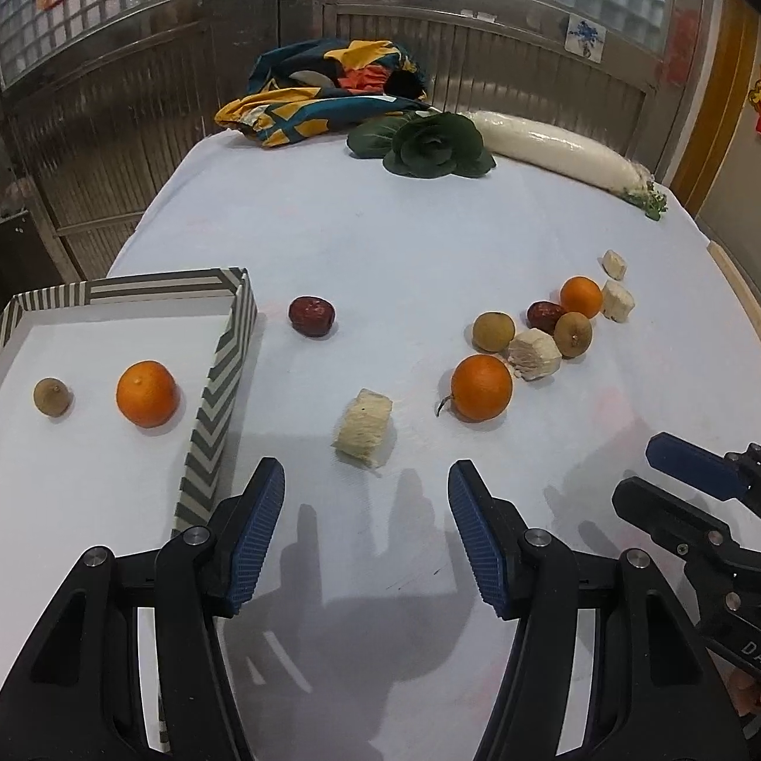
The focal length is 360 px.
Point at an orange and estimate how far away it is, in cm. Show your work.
Pixel: (481, 388)
Edges: (470, 422), (490, 355)
Size in the image = √((490 − 470)² + (422 − 355)²) = 70 px
Real size ≈ 3.4 cm
Distance = focal length × real size / size in the image = 360 × 3.4 / 70 = 17.5 cm
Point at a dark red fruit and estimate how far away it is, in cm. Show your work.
Pixel: (312, 316)
Edges: (288, 314), (334, 319)
Size in the image = √((334 − 288)² + (319 − 314)²) = 46 px
Real size ≈ 2.7 cm
Distance = focal length × real size / size in the image = 360 × 2.7 / 46 = 21.1 cm
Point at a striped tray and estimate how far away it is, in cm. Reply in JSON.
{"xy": [229, 352], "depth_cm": 16.5}
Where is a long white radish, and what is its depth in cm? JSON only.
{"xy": [557, 150], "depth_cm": 36.1}
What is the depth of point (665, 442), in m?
0.12
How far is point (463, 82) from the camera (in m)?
0.46
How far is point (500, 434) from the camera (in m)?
0.18
